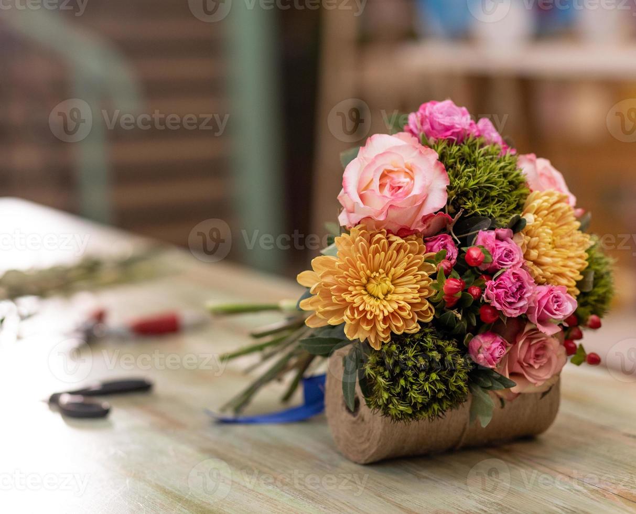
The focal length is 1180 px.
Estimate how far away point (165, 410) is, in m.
0.996
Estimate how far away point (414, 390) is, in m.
0.801
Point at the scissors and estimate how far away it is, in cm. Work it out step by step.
Position in the image: (97, 388)
Endpoints: (49, 404), (151, 382)
Apparent span = sqrt((151 - 49)^2 + (404 - 382)^2) = 104 px
Real span: about 8.8 cm
Depth = focal length * real span / apparent span = 1180 * 8.8 / 104 = 99.8 cm
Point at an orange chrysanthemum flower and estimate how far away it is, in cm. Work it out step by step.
Position in the image: (370, 286)
Endpoints: (301, 302), (434, 272)
Apparent span = sqrt((434 - 301)^2 + (302 - 272)^2) = 136 px
Real span: about 9.5 cm
Depth = focal length * real span / apparent span = 1180 * 9.5 / 136 = 82.4 cm
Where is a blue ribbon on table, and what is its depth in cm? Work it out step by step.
Position in the image: (287, 414)
Endpoints: (215, 420), (323, 395)
Apparent span = sqrt((323 - 215)^2 + (420 - 395)^2) = 111 px
Real span: about 9.2 cm
Depth = focal length * real span / apparent span = 1180 * 9.2 / 111 = 97.8 cm
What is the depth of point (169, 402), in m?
1.018
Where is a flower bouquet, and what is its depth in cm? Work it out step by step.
Position in the image: (441, 293)
Endpoints: (349, 456), (530, 154)
Apparent span = sqrt((530 - 349)^2 + (456 - 154)^2) = 352 px
Real span: about 24.8 cm
Depth = focal length * real span / apparent span = 1180 * 24.8 / 352 = 83.1 cm
